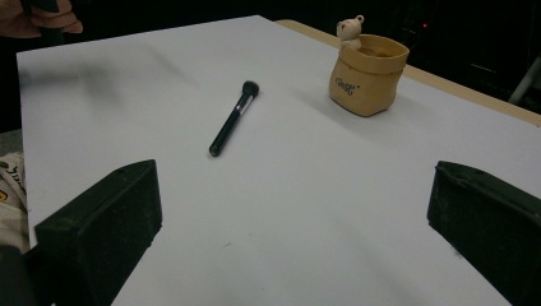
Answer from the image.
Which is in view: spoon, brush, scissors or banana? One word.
Brush
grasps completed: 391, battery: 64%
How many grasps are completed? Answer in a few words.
391 grasps
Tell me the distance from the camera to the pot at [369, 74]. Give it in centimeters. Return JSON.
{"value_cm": 30.9}
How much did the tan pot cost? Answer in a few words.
Can't tell from the photo.
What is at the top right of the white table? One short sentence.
It is a tan pouch-shaped pot with a small bear figure on its rim.
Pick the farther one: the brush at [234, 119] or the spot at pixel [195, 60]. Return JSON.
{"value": "spot at pixel [195, 60]"}
